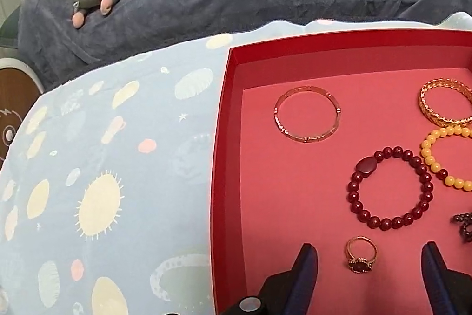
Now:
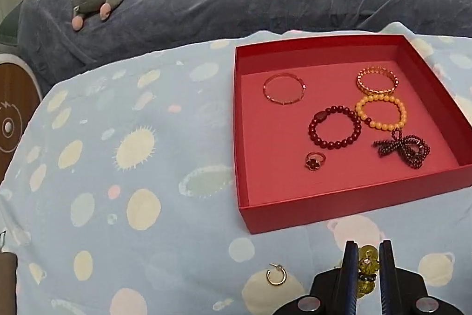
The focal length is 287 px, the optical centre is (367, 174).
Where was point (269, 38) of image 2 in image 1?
[288, 32]
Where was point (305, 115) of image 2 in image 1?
[341, 162]
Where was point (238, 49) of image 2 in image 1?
[235, 50]
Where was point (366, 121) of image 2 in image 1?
[440, 175]
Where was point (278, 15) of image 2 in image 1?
[304, 1]
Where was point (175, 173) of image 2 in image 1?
[144, 257]
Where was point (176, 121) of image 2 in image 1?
[148, 166]
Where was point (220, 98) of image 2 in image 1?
[210, 128]
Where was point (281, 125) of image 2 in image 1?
[301, 182]
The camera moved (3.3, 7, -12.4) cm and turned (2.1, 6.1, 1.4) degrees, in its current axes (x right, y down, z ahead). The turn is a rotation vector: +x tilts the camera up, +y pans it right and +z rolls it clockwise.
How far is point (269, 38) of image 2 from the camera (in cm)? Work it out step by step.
Match in image 1: (288, 32)
Lens distortion: too large to triangulate
Estimated depth ≈ 41.4 cm
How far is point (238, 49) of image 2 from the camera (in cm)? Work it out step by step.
Match in image 1: (235, 50)
Lens distortion: too large to triangulate
Estimated depth ≈ 32.1 cm
